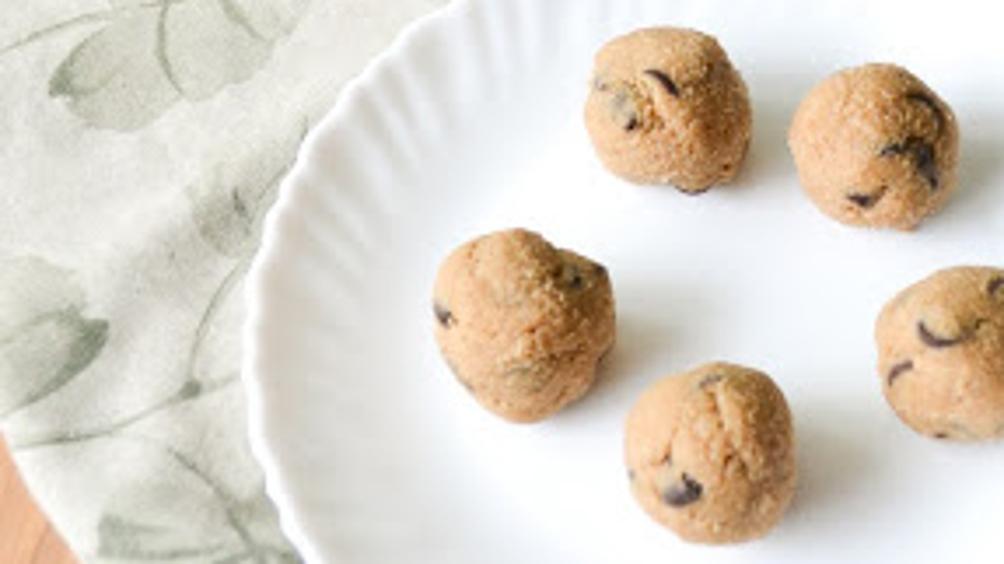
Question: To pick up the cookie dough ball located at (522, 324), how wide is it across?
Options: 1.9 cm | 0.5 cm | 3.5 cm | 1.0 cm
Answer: 3.5 cm

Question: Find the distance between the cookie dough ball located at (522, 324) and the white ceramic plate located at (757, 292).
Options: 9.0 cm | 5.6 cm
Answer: 5.6 cm

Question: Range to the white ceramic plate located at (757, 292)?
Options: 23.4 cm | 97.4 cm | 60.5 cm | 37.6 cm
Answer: 60.5 cm

